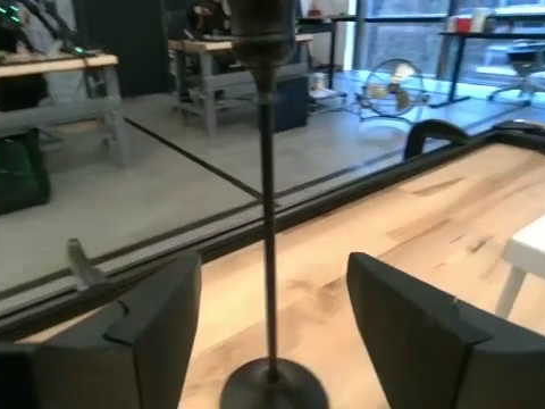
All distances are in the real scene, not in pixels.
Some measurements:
> Report the point-to-point distance between pixel 249,140 and pixel 31,61.
around 1.98 m
> Can you estimate how far pixel 105,227 is from pixel 115,290?
around 2.08 m
> From where this photo was taken, how far away is pixel 80,60?
around 2.60 m
> Between pixel 141,163 and pixel 191,280, how far is it?
around 3.36 m
> Work out which of pixel 31,61 and pixel 191,280 is closer to the camera.
pixel 191,280
